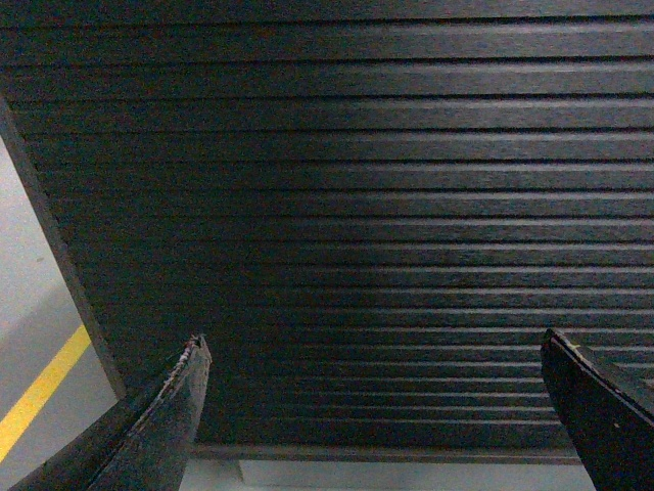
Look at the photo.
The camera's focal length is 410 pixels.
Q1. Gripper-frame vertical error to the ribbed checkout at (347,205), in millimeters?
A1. 63 millimeters down

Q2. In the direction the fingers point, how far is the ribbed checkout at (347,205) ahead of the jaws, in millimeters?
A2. 227 millimeters

